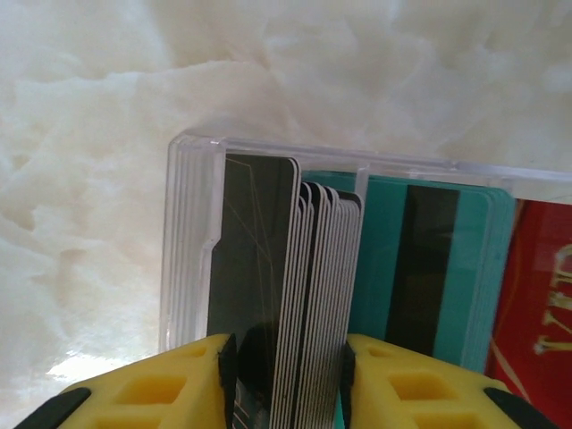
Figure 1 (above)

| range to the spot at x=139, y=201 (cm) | 12.3 |
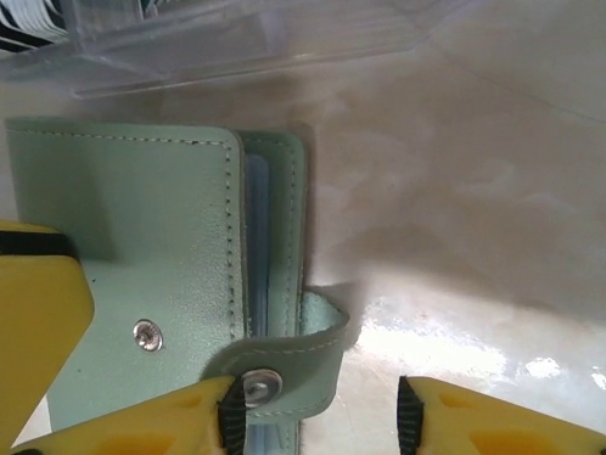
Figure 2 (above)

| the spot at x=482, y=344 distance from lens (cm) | 11.7 |
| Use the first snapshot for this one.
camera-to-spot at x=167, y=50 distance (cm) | 11.6 |
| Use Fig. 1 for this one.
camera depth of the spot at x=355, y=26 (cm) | 12.4 |
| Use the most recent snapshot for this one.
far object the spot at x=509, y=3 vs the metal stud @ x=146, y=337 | metal stud @ x=146, y=337 |
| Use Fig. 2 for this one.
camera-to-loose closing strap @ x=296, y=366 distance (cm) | 10.8 |
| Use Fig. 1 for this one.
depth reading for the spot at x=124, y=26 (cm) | 11.3 |
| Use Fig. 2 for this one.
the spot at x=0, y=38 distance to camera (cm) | 7.1 |
